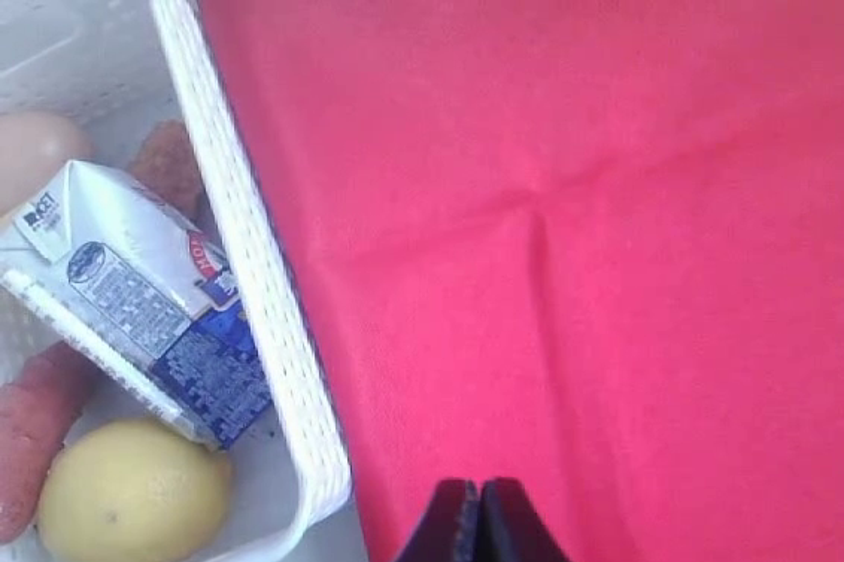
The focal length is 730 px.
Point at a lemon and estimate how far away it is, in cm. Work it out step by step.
Position in the image: (131, 497)
Opposite edges: (53, 465), (211, 542)
Size in the image = sqrt((211 - 53)^2 + (542 - 465)^2) = 176 px
Actual size ≈ 6.0 cm
Depth = focal length * actual size / size in the image = 730 * 6.0 / 176 = 24.9 cm
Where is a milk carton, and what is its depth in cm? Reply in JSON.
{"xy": [142, 304], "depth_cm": 24.7}
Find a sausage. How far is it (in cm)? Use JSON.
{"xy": [30, 433], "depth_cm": 26.6}
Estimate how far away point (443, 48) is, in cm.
29.9
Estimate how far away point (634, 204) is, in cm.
27.4
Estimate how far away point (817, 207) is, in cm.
26.1
